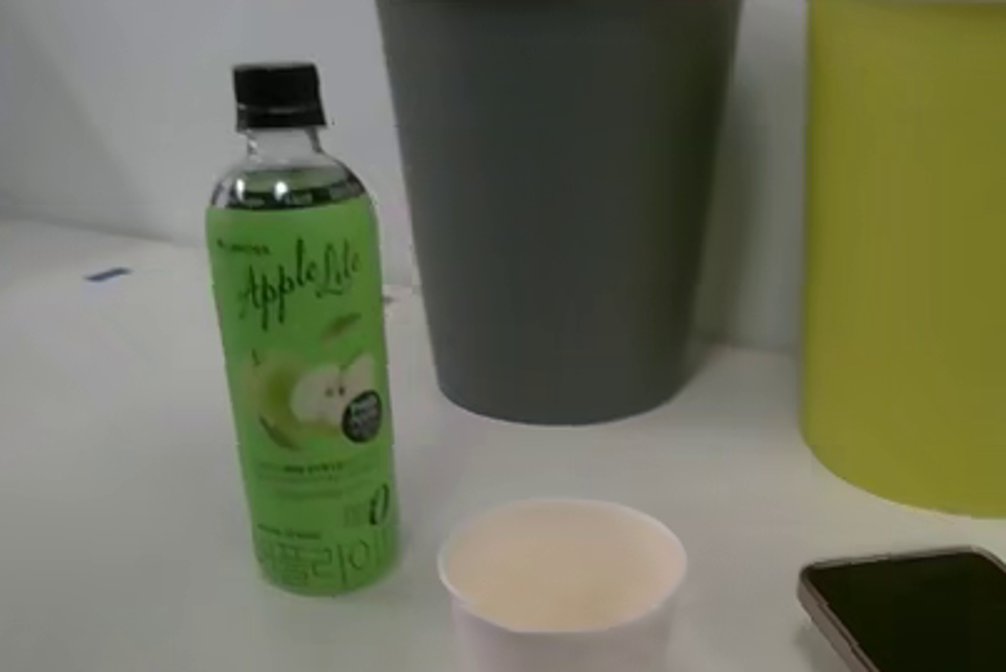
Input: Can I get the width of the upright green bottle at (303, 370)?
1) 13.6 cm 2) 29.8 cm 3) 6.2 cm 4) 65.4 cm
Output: 3
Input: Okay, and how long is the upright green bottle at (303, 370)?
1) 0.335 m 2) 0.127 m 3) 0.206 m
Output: 3
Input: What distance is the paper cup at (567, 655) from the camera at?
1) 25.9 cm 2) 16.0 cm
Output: 1
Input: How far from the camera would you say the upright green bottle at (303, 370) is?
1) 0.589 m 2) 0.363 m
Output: 2
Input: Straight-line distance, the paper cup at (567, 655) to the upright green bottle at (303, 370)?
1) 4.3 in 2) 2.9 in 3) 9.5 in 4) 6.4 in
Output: 4
